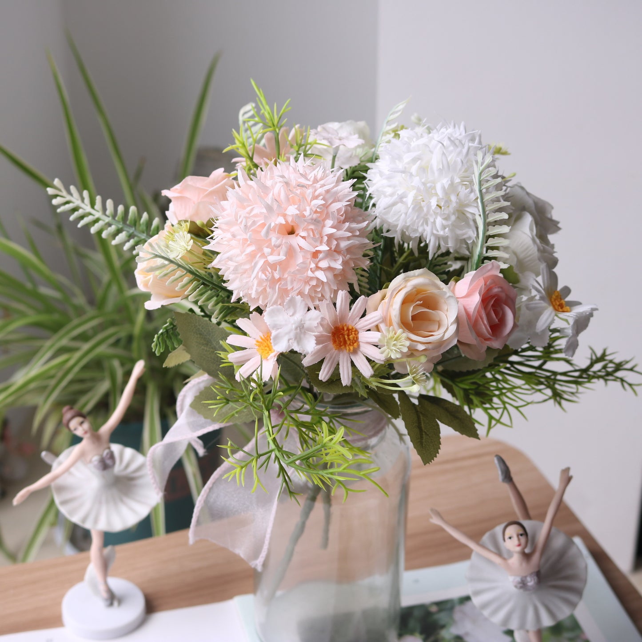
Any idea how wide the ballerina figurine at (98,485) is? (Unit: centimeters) 7.0
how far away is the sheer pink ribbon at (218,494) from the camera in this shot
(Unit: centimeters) 54.2
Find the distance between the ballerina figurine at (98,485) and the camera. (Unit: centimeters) 55.8
